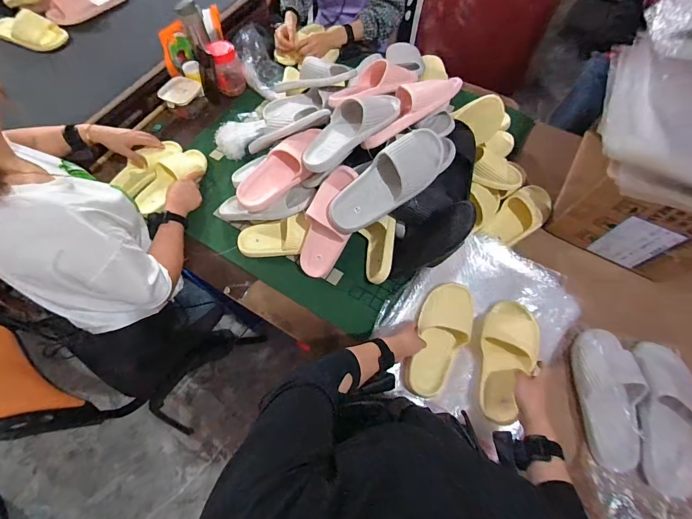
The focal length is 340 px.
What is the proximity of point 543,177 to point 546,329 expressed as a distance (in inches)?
31.08

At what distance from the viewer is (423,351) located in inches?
27.33

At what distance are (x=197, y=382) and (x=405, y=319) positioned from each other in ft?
3.138

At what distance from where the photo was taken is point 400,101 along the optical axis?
739 millimetres

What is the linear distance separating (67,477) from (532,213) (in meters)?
1.724

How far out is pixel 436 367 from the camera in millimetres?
685

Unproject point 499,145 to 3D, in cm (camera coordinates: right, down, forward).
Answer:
(38.1, -28.4, 84.0)

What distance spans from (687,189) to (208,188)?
3.416 feet

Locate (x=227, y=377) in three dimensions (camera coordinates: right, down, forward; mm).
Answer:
(-456, 456, 1299)

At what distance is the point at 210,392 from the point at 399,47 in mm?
1337

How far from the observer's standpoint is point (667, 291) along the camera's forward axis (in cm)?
80.1

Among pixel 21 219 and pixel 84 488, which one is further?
pixel 84 488

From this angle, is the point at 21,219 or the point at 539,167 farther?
the point at 539,167

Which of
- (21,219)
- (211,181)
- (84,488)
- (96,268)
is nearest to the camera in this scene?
(21,219)

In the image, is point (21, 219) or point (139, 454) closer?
point (21, 219)

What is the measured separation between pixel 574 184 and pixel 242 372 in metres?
1.229

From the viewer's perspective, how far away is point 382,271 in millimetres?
767

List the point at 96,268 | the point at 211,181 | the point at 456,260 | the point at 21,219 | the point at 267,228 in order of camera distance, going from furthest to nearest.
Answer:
the point at 211,181 → the point at 267,228 → the point at 456,260 → the point at 96,268 → the point at 21,219

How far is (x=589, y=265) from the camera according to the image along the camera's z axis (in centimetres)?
84.2

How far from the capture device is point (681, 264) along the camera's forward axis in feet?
2.422

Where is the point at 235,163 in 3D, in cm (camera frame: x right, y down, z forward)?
(-31.7, -27.5, 96.6)

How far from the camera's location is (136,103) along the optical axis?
972 millimetres

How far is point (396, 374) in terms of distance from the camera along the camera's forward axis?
70.7 cm
